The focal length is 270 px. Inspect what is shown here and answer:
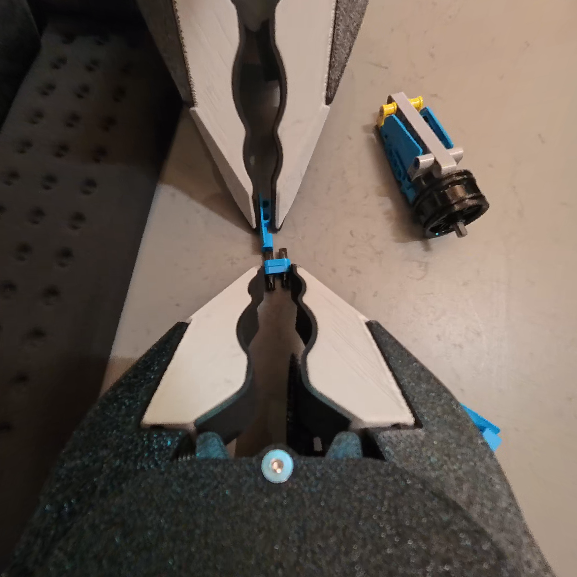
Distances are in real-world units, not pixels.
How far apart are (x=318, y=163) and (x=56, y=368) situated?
0.185m

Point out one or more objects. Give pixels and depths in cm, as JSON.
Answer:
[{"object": "beam", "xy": [266, 226], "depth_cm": 15.8}]

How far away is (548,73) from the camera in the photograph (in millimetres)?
189

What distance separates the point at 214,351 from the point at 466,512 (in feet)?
0.223

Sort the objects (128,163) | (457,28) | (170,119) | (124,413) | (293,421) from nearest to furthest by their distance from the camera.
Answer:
1. (124,413)
2. (293,421)
3. (128,163)
4. (170,119)
5. (457,28)

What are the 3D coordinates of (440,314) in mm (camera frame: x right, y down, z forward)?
(84, 15, 149)

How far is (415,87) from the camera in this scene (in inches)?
7.42

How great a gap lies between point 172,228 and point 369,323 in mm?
132

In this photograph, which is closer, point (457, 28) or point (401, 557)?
point (401, 557)

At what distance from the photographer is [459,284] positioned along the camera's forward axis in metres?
0.153

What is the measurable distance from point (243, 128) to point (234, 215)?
0.168ft

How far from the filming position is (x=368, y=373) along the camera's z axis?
75mm

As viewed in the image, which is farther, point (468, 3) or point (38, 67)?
point (468, 3)

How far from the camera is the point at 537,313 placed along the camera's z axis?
148 mm

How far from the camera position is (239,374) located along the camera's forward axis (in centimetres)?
7.4

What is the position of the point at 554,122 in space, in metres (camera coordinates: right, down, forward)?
(0.170, -0.106, 0.179)

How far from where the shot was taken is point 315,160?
17.5 centimetres

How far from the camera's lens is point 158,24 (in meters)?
0.107
